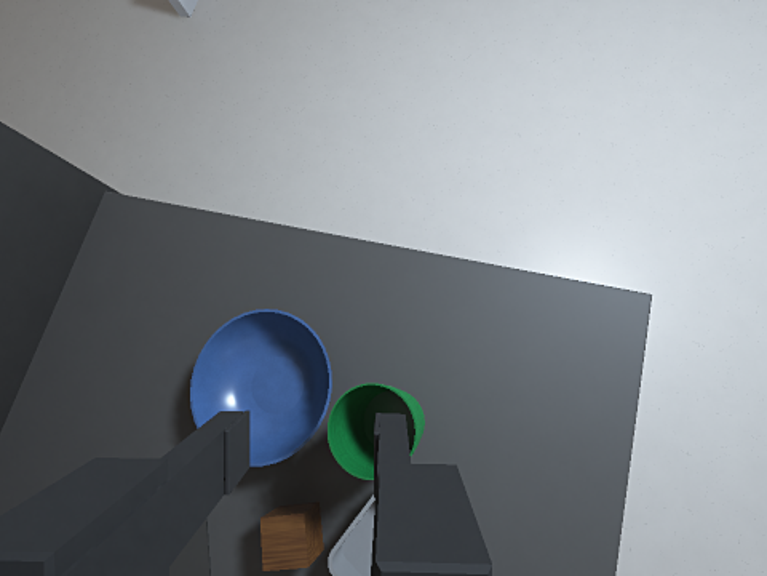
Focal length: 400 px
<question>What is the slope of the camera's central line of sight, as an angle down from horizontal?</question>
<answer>72°.</answer>
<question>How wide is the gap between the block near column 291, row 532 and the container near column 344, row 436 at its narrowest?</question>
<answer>82 mm.</answer>
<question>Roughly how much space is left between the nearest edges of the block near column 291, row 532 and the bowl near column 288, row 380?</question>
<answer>48 mm.</answer>
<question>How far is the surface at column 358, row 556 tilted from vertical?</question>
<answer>89°.</answer>
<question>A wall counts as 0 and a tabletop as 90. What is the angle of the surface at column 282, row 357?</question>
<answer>86°.</answer>
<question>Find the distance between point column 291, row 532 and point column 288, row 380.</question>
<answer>154 mm.</answer>
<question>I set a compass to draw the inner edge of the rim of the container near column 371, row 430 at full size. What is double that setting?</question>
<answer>72 mm.</answer>
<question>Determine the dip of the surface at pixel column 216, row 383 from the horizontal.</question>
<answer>53°.</answer>
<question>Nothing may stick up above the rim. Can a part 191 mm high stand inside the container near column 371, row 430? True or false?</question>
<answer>False.</answer>
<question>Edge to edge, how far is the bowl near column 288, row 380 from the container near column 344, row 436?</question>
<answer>26 mm.</answer>
